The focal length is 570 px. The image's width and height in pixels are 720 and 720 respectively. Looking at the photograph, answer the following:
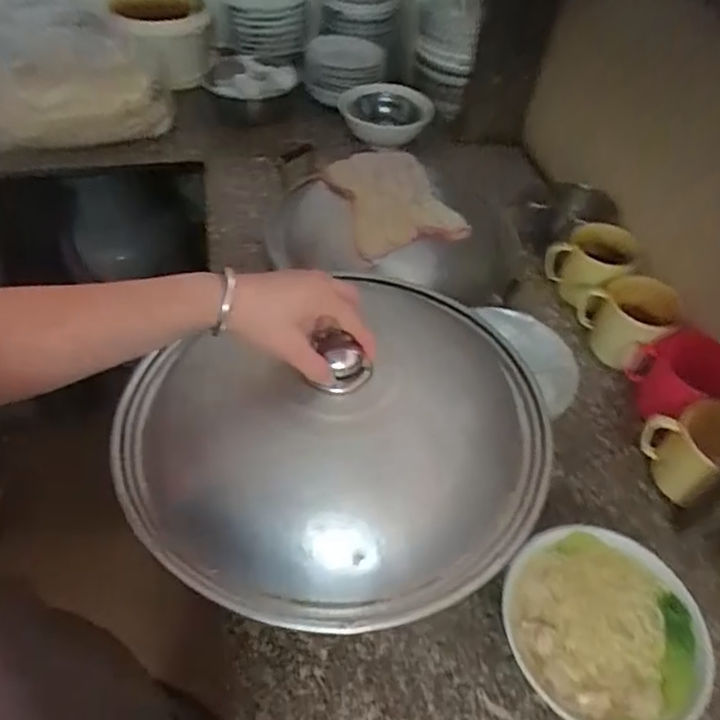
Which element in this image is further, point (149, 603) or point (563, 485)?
point (563, 485)

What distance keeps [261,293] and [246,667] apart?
358mm

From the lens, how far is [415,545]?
452 millimetres

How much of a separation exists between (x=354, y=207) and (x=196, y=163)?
0.428 meters

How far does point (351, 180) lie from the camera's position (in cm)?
93.7

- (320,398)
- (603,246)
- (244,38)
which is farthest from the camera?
(244,38)

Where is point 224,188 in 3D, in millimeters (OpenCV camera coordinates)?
(-287, -363, 1212)

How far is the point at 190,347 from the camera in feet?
1.734

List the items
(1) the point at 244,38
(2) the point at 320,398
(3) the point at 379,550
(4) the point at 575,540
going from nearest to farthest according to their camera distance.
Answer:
(3) the point at 379,550, (2) the point at 320,398, (4) the point at 575,540, (1) the point at 244,38

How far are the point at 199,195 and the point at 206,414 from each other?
833 millimetres

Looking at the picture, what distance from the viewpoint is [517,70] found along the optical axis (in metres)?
1.168

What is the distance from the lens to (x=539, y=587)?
0.548 m

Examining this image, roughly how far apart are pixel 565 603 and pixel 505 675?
8.9 cm

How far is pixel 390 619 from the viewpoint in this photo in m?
0.425

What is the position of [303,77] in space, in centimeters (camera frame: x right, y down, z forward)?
(-11.3, -56.4, 114.7)

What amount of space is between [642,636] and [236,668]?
1.242 ft

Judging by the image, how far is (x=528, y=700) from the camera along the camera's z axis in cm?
53.3

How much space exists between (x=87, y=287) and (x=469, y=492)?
0.337m

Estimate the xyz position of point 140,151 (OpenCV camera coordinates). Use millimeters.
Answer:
(-428, -406, 1117)

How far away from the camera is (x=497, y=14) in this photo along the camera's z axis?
3.344 ft

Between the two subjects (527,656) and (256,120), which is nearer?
(527,656)

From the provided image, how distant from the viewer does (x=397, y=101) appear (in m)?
1.204
